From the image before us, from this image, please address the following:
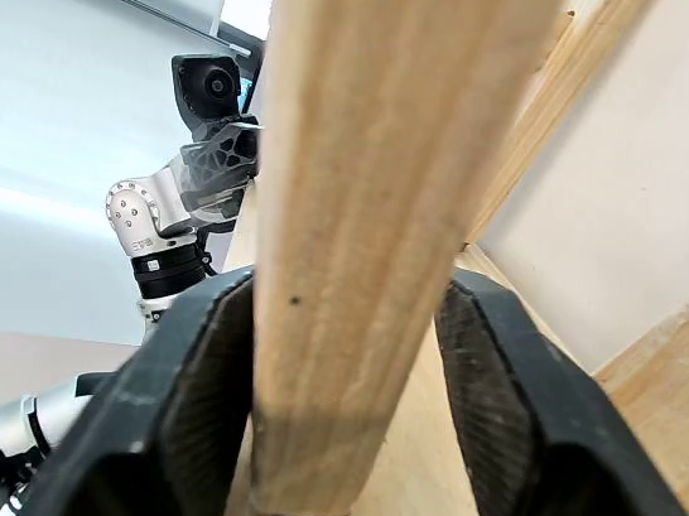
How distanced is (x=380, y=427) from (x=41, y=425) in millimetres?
364

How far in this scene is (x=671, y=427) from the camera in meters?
0.12

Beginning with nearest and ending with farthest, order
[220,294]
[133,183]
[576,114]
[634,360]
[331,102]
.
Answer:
[331,102] → [220,294] → [634,360] → [576,114] → [133,183]

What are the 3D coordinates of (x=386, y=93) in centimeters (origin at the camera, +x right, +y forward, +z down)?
(0.5, 4.8, -2.1)

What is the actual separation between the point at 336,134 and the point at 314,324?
0.03 m

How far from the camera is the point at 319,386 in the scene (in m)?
0.07

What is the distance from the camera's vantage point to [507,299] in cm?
7.1

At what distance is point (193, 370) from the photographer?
0.191 feet

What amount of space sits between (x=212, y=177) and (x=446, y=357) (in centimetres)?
26.9

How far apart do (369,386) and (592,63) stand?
0.22m

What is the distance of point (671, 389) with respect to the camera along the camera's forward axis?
0.403 feet

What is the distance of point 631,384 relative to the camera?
13.3 cm

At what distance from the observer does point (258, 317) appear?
6.4cm

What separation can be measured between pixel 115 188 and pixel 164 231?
5.3cm

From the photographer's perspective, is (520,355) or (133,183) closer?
(520,355)

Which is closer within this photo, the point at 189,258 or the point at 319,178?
the point at 319,178

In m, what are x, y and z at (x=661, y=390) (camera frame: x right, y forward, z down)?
(0.103, 0.125, 0.043)

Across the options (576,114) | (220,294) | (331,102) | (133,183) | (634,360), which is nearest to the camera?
(331,102)

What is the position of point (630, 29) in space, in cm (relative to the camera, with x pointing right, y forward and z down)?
(13.6, 18.3, -10.9)

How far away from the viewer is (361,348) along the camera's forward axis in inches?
2.47

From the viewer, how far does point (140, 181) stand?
0.33 metres

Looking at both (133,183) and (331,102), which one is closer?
(331,102)

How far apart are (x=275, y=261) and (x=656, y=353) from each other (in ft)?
0.46
